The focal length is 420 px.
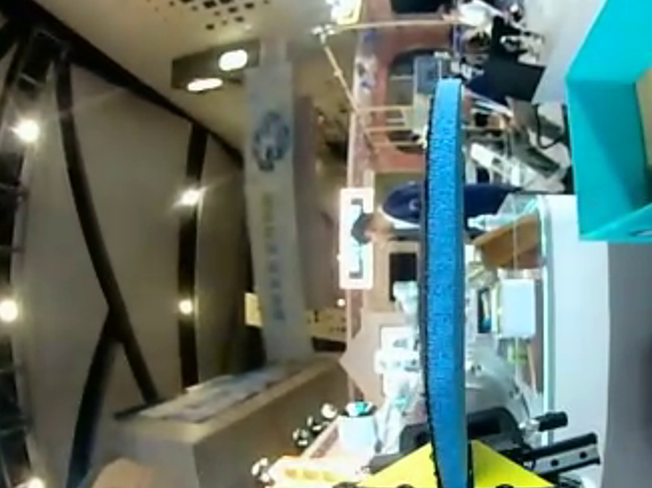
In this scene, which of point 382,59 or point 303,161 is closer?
point 382,59

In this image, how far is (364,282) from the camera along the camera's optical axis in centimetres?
687.9

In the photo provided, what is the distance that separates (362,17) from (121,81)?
3.807m

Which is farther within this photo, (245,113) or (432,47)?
(245,113)

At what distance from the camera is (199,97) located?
687.7 centimetres

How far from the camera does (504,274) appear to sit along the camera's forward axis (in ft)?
4.555

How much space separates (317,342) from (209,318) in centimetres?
198.6

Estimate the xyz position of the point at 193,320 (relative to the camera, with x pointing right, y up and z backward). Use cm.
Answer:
(-223.5, -116.4, -667.6)

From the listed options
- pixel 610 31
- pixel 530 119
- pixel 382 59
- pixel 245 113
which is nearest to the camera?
pixel 610 31

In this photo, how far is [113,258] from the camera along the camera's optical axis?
5506 mm

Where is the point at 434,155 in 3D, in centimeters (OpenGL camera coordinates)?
(2.1, 1.8, -8.3)

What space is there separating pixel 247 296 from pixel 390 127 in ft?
12.907

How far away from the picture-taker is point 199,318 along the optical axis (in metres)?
6.846

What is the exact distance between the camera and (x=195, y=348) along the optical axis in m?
6.629

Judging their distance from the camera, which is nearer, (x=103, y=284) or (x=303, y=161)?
(x=103, y=284)

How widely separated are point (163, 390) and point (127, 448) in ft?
3.806

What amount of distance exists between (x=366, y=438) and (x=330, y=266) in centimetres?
524.6

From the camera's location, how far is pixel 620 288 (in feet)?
2.186

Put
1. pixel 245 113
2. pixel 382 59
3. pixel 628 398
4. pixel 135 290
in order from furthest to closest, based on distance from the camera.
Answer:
pixel 245 113 > pixel 382 59 > pixel 135 290 > pixel 628 398

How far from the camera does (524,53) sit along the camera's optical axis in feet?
12.598

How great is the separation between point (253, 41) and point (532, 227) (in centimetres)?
639.1

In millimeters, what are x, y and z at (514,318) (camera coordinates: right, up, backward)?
(642, -254, -1329)

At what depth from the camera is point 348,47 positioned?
20.217 ft
